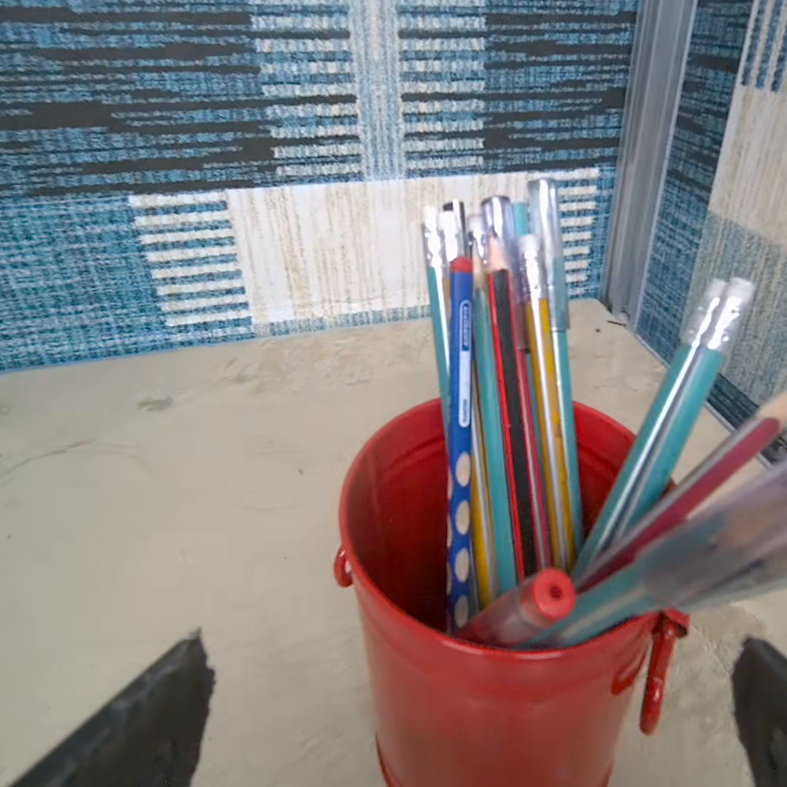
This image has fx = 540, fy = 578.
For the fingers to point straight at the red pencil bucket at column 488, row 709, how much horizontal and vertical travel is needed?
[A] 0.3 centimetres to the right; 3.9 centimetres up [B] 0.3 centimetres to the right; 3.9 centimetres down
Answer: [B] 0.3 centimetres to the right; 3.9 centimetres down
What forward advance puts the fingertips level with the red pencil bucket at column 488, row 709?
[A] 2.0 centimetres [B] 4.1 centimetres
Answer: [A] 2.0 centimetres
